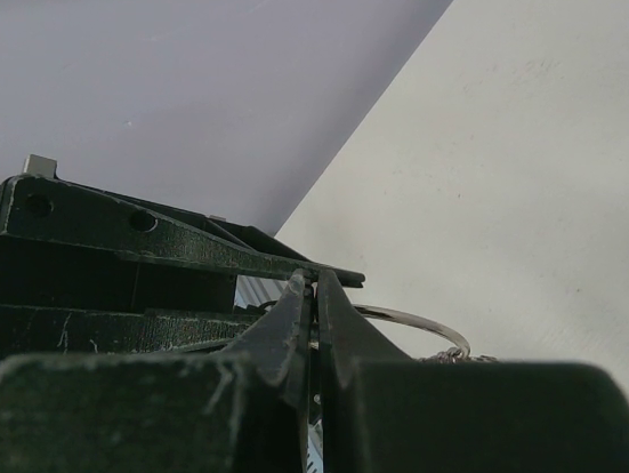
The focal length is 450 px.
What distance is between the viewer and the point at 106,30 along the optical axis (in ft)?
2.05

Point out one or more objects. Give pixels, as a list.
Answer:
- silver ring [409,319]

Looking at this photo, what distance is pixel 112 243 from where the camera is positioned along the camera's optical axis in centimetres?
15.5

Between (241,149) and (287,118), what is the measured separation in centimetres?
10.0

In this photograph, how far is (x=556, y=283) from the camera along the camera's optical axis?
1.440 ft

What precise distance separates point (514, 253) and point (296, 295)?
0.43m

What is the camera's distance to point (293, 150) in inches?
33.03

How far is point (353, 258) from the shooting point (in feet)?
2.18

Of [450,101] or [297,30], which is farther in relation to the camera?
[297,30]

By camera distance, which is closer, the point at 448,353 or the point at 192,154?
the point at 448,353

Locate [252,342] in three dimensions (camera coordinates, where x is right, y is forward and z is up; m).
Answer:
(-0.012, 0.086, -0.020)

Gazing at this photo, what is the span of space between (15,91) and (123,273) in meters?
0.61

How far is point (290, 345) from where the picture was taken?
0.276 feet

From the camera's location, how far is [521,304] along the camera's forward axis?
0.46 m

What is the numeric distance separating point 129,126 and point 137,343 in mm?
631

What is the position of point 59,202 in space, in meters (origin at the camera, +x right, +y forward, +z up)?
(-0.086, 0.150, 0.011)

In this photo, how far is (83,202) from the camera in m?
0.15
